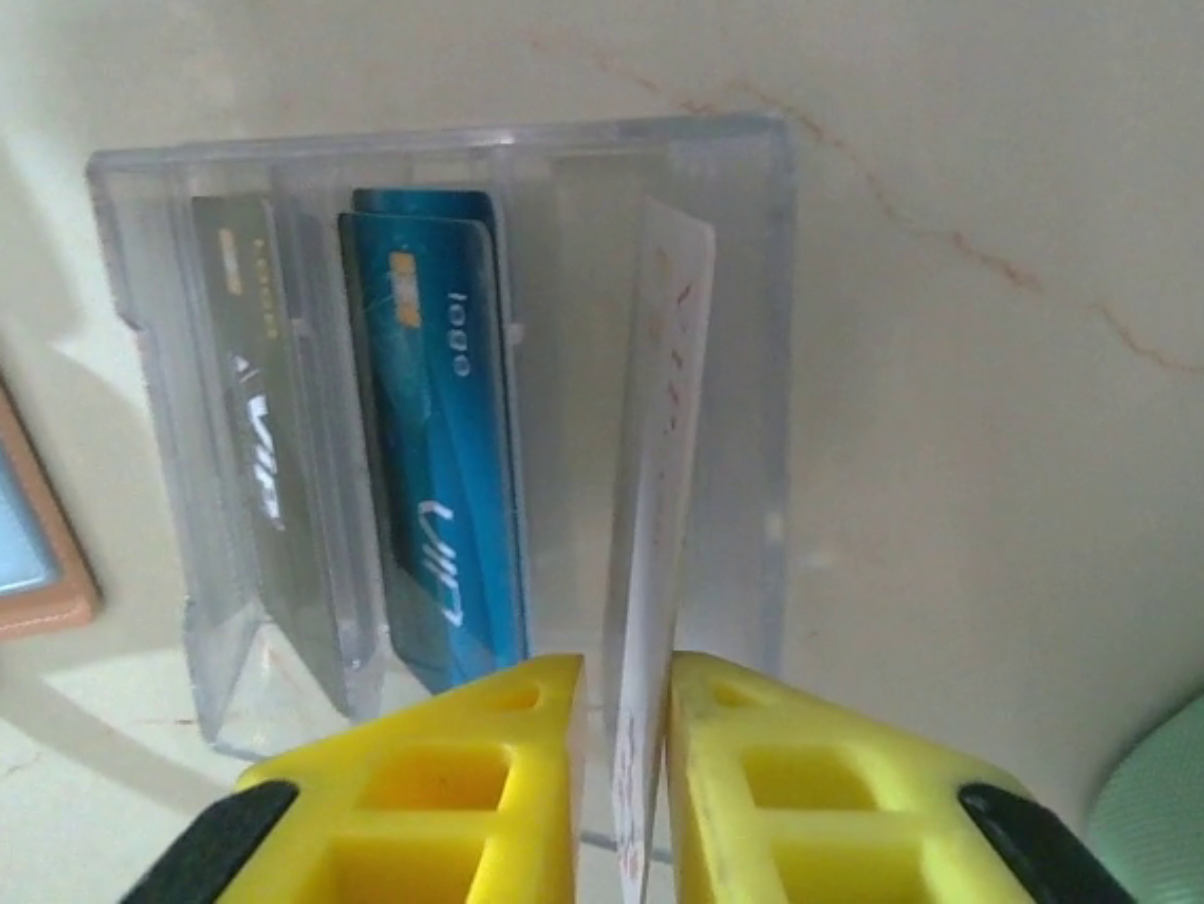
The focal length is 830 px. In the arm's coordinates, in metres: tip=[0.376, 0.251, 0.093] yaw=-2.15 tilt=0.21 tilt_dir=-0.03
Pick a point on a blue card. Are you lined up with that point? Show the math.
Blue card: pixel (440, 463)
Going straight down, the gripper lands at: (668, 458)
Gap right in the picture: about -0.031 m
Gap up in the picture: about 0.016 m
Picture right, in the arm's axes = (cos(yaw), sin(yaw)) = (cos(-2.15), sin(-2.15)) = (-0.547, -0.837)
Picture up, in the arm's axes = (-sin(yaw), cos(yaw)) = (0.837, -0.547)
Move = gap right * picture right + gap up * picture up = -0.031 * (-0.547, -0.837) + 0.016 * (0.837, -0.547) = (0.030, 0.017) m
Goal = tip + move = (0.376, 0.251) + (0.030, 0.017) = (0.406, 0.268) m
Distance to move = sqrt(0.030^2 + 0.017^2) = 0.034 m
Lined up (within 0.02 m)? 0.034 >= 0.02, so no
